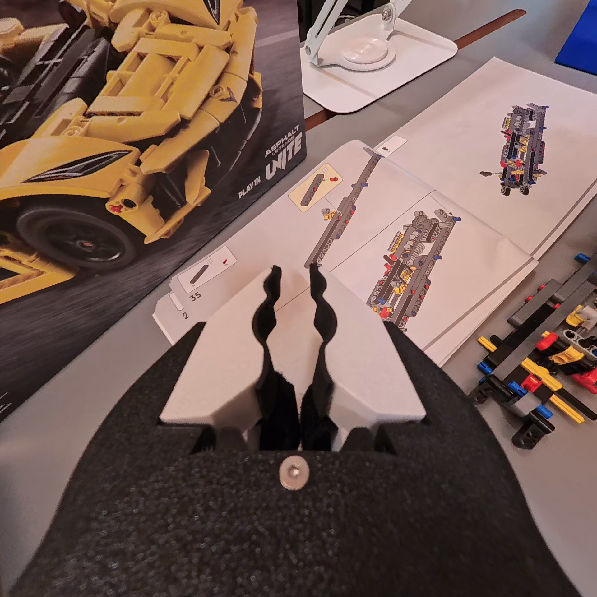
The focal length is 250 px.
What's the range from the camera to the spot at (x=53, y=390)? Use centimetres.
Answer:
roughly 19.9 cm
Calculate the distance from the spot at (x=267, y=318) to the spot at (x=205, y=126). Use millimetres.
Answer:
roughly 159 mm
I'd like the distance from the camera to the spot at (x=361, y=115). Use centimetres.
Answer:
roughly 31.0 cm
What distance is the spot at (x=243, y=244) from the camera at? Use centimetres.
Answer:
roughly 23.8 cm
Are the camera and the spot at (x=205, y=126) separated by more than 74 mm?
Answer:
yes
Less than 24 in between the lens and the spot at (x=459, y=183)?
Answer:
yes
